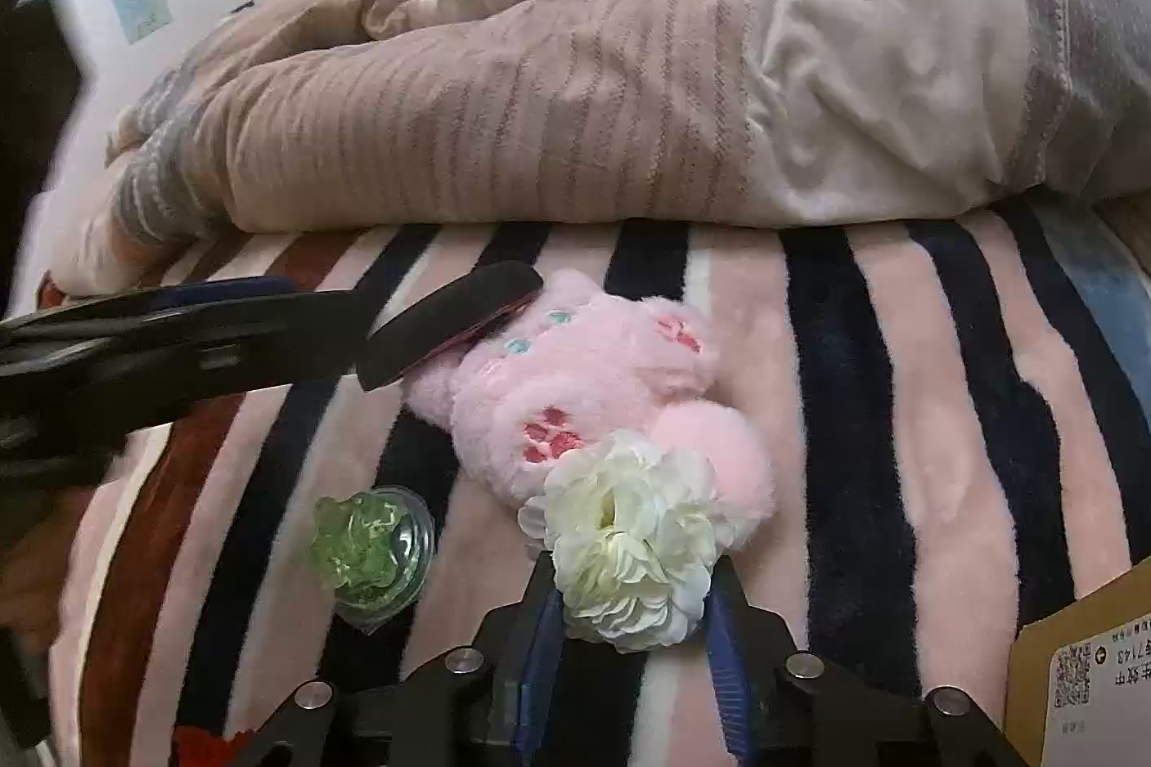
1. Please tell me the depth of the striped blanket at x=988, y=419 as seen from the camera. No need to be exact. Don't use digits.
fourteen centimetres
2. Please tell me the depth of the white fabric flower at x=634, y=527 as seen from the camera. No need to be exact. Don't use digits.
ten centimetres
3. Please tell me the depth of the pink plush toy as seen from the camera. No need to be exact. Don't use digits.
thirteen centimetres
